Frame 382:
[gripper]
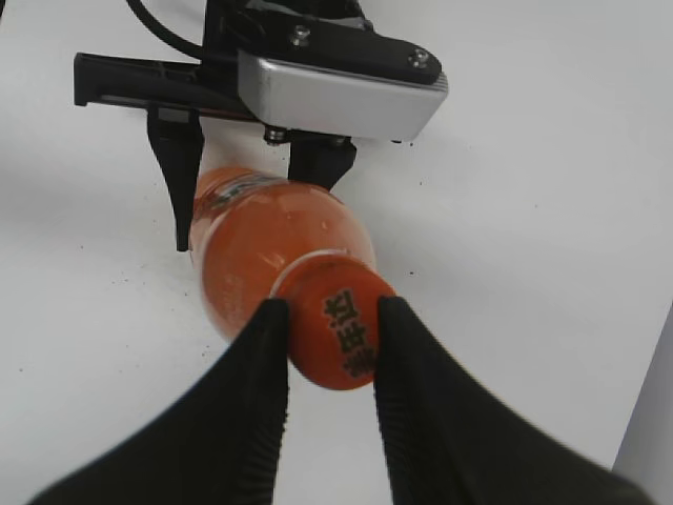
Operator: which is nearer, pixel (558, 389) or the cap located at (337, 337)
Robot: The cap located at (337, 337)
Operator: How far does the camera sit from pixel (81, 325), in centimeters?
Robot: About 33.5 cm
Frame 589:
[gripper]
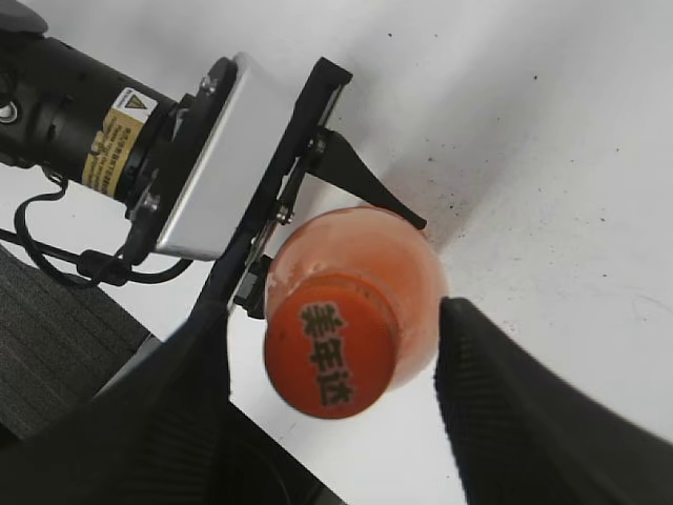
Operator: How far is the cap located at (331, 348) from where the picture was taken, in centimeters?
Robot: About 11.0 cm
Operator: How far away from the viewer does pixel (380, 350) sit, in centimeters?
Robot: About 11.0 cm
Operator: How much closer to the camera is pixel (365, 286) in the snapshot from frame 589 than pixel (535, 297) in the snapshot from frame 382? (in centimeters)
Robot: 32.5 cm
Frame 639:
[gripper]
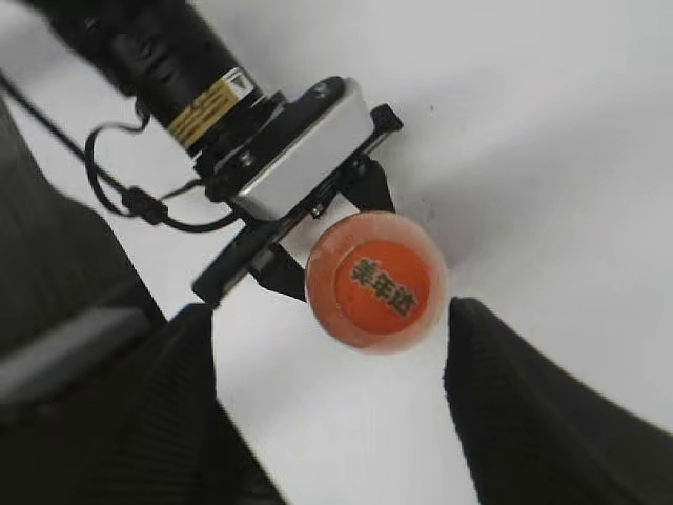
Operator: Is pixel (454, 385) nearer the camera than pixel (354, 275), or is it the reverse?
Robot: Pixel (454, 385)
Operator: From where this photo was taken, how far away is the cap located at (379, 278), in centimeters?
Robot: About 16.1 cm
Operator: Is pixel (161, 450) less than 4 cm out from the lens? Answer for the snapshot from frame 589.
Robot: No
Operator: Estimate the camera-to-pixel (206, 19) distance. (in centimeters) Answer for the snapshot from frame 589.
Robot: About 36.3 cm
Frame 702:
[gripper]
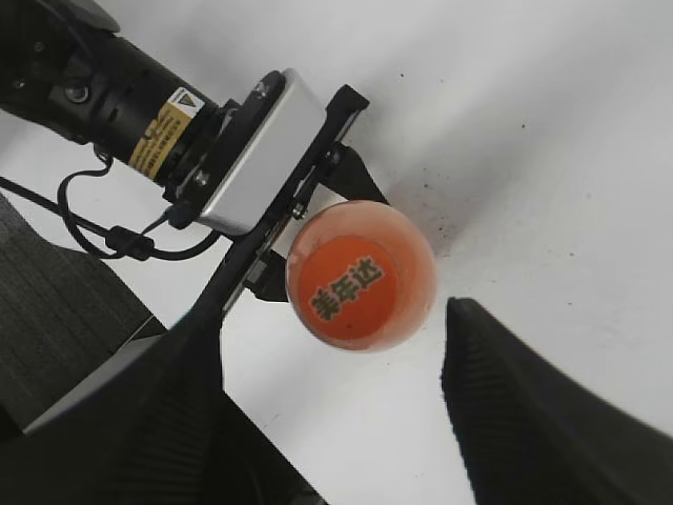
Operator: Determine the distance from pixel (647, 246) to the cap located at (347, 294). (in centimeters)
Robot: About 31.5 cm
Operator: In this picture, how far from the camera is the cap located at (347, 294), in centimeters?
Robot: About 14.7 cm
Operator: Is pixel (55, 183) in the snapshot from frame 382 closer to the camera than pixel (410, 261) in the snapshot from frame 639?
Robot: No
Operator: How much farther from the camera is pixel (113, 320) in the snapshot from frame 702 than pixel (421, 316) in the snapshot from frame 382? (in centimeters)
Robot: 78.1 cm
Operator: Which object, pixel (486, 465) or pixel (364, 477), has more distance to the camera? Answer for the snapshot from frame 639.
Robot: Pixel (364, 477)
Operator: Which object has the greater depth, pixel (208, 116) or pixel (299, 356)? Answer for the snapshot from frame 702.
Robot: Pixel (299, 356)
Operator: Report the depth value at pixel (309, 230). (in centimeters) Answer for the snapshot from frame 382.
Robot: About 15.5 cm
